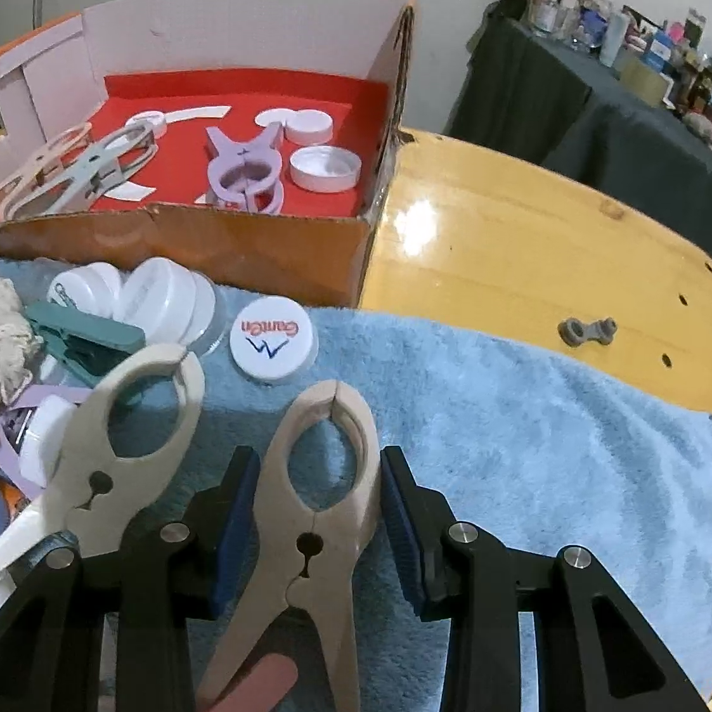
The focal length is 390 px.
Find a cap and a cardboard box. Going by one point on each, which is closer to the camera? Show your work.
Cap: at (274, 341), depth ≈ 13.5 cm
Cardboard box: at (298, 26), depth ≈ 20.6 cm
Compare the depths: 13.5 < 20.6
Answer: cap
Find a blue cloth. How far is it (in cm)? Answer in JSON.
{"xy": [541, 450], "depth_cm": 13.3}
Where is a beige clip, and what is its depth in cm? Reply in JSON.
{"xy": [278, 584], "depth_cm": 9.5}
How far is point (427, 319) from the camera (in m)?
0.170
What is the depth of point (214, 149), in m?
0.197
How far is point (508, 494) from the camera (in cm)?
12.5
